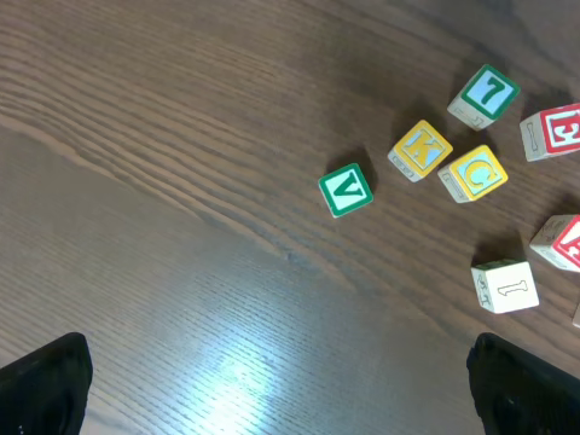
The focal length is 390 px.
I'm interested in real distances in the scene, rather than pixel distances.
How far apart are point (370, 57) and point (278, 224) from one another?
15.1cm

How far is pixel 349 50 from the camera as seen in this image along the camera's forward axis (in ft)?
1.031

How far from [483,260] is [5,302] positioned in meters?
0.400

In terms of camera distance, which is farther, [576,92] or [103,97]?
[103,97]

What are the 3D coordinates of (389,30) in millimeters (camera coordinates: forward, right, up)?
(312, 79, 148)

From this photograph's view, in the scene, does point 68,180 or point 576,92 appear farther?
point 68,180

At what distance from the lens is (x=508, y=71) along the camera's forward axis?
30.3 centimetres

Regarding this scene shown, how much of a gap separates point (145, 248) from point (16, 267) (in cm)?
12.1

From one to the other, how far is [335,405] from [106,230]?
23.5 centimetres

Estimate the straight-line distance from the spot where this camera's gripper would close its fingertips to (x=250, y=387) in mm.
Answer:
242

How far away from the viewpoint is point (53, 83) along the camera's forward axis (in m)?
0.336

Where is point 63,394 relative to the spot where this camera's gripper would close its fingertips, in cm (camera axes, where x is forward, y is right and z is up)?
(-1.2, -4.5, -0.5)

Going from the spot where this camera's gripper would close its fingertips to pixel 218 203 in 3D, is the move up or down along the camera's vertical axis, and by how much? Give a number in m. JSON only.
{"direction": "up", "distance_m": 0.045}

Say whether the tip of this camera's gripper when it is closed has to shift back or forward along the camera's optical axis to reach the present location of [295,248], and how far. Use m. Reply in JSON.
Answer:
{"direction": "forward", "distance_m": 0.218}

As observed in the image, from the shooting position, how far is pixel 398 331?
0.305 m

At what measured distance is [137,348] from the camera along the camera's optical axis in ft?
1.056

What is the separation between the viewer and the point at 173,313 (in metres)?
0.320

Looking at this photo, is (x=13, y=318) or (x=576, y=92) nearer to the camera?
(x=576, y=92)

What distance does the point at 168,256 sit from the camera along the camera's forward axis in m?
0.322

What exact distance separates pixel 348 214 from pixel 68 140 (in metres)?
0.248

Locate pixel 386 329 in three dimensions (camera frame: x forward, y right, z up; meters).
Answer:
(0.306, 0.074, -0.086)

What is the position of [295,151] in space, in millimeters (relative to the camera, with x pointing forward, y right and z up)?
(316, 4, 53)

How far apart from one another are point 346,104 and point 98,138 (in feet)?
0.692

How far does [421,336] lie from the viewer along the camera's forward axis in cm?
30.3

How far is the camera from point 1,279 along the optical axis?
0.334 metres
